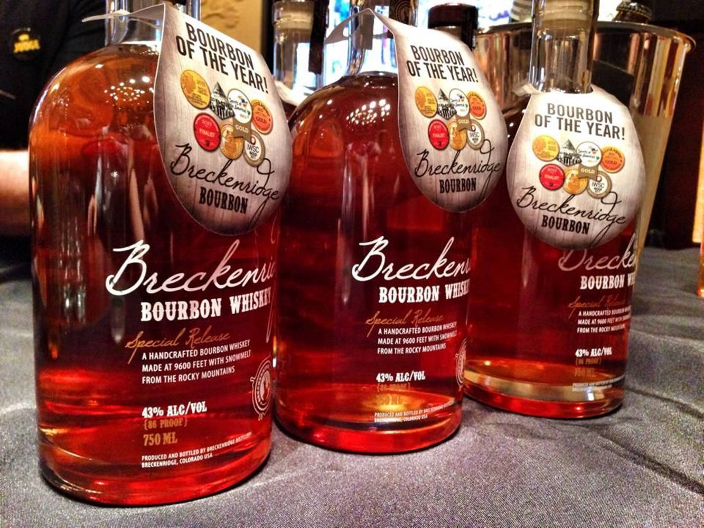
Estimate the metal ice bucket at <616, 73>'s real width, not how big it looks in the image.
19.4 centimeters or so.

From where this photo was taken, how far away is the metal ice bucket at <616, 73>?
Its depth is about 82.5 centimeters.

